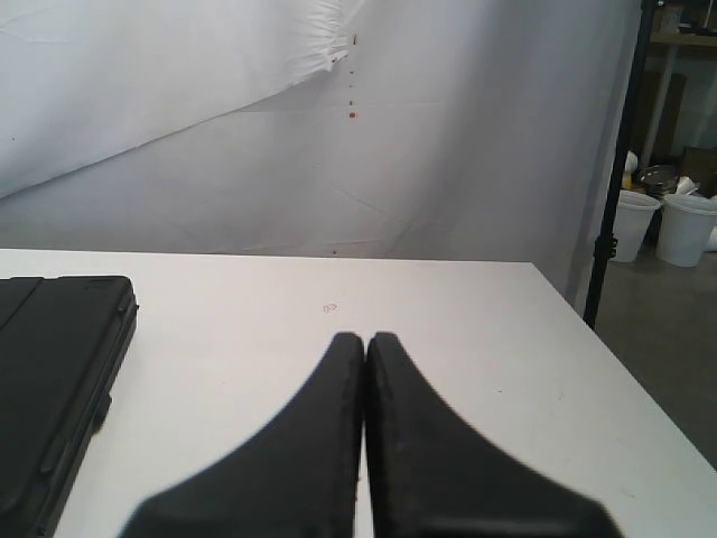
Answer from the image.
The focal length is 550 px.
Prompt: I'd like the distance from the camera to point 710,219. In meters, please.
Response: 2.679 meters.

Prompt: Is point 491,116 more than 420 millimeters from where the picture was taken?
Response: Yes.

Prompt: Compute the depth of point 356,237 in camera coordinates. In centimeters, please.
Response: 101.2 centimeters.

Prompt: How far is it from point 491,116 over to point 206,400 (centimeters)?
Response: 71.1 centimeters.

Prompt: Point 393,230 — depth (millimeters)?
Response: 1014 millimeters.

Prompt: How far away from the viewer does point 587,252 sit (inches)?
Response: 42.3 inches.

